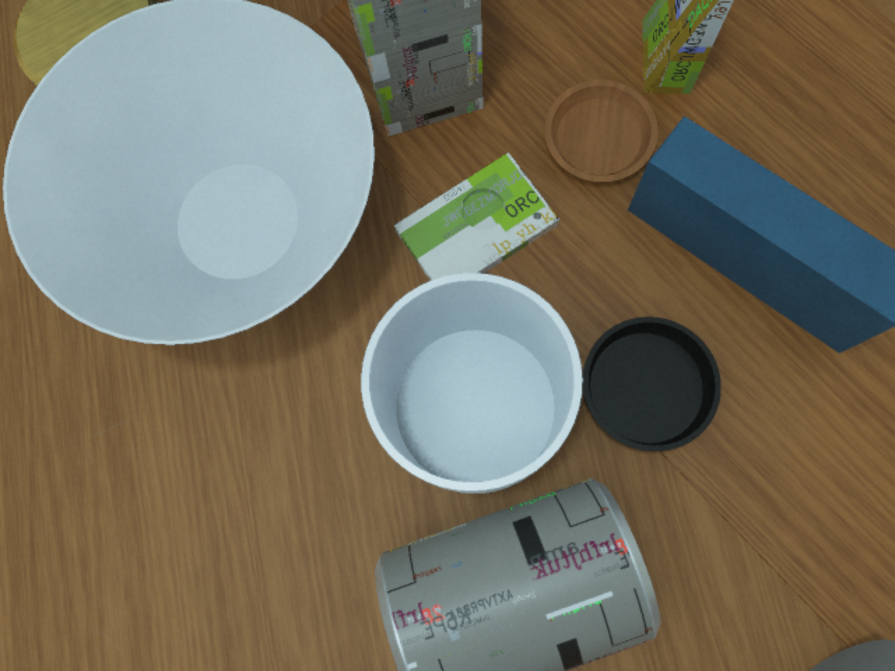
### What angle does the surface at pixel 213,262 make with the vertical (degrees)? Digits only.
90

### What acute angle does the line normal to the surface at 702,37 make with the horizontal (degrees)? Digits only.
0

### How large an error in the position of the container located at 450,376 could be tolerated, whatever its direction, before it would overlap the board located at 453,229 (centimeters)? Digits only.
1.6

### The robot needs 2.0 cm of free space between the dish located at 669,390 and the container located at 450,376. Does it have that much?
No

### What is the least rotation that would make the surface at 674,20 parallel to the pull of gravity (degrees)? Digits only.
13

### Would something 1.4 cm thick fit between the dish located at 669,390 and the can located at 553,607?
Yes

